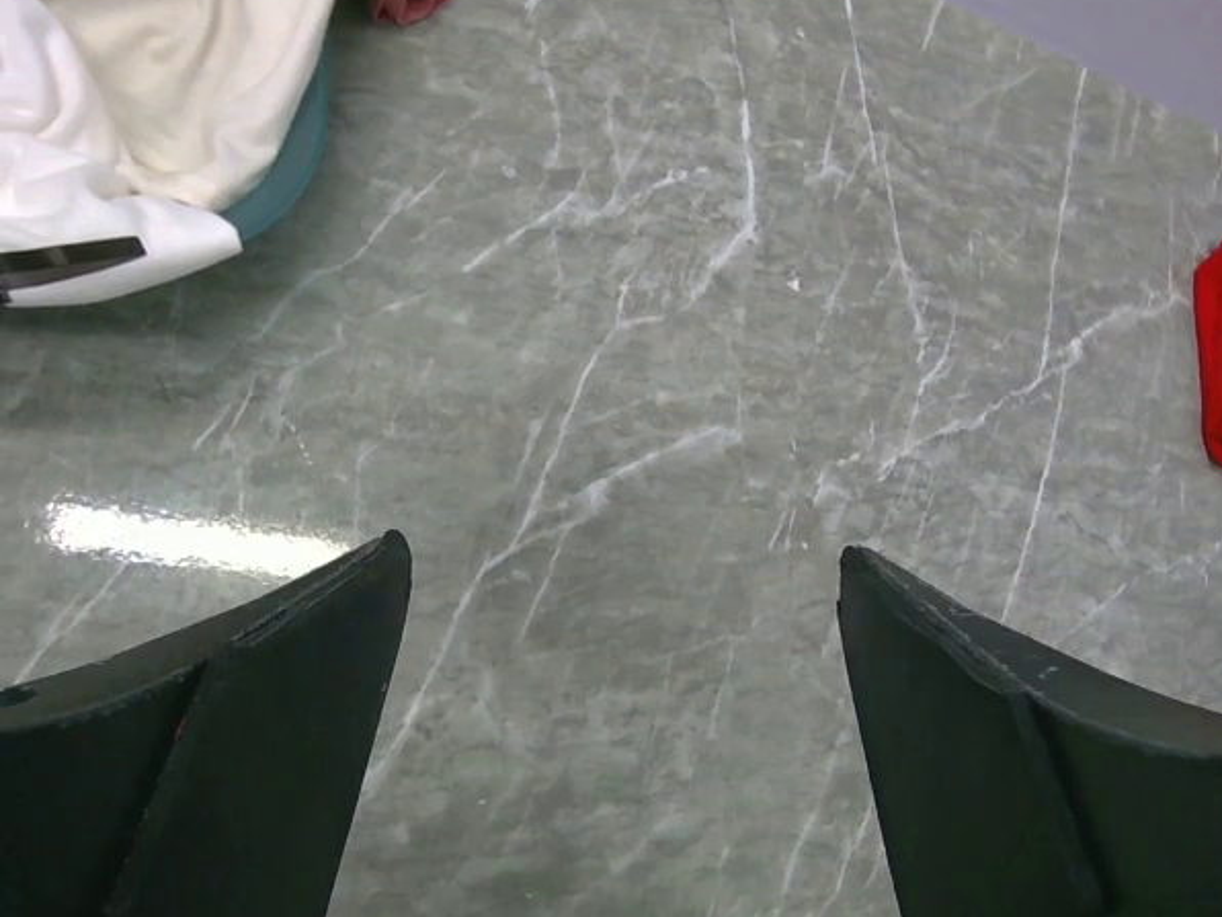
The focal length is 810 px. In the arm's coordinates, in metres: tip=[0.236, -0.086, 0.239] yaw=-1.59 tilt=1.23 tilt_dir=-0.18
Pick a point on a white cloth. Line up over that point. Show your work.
White cloth: pixel (66, 193)
Going straight down, the gripper lands at: (430, 653)
Error right in the picture ≈ -0.143 m
Error up in the picture ≈ 0.130 m
Picture right, in the arm's axes = (cos(yaw), sin(yaw)) = (cos(-1.59), sin(-1.59)) = (-0.019, -1.000)
Picture up, in the arm's axes = (-sin(yaw), cos(yaw)) = (1.000, -0.019)
Move = error right × picture right + error up × picture up = -0.143 × (-0.019, -1.000) + 0.130 × (1.000, -0.019) = (0.133, 0.141) m
Target = tip + move = (0.236, -0.086) + (0.133, 0.141) = (0.369, 0.055) m
Length of the move = √(0.133² + 0.141²) = 0.194 m
Lined up before moving (within 0.02 m)? 0.194 ≥ 0.02, so no
